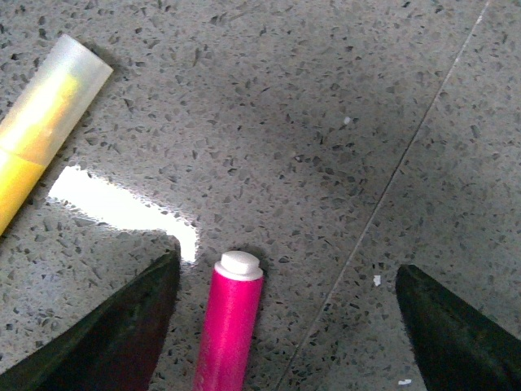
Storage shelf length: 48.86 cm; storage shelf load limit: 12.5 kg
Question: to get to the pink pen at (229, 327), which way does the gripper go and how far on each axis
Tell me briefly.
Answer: Move 1.7 cm to the left, 0.9 cm down and 1.4 cm back.

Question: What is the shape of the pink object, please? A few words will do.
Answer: A long, thin cylinder

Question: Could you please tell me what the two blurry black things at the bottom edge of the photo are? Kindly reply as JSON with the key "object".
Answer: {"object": "gripper fingers"}

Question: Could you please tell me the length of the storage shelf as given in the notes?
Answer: The storage shelf is 48.86 cm long.

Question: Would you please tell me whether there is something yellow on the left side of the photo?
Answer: Yes, there is a yellow object on the left side.

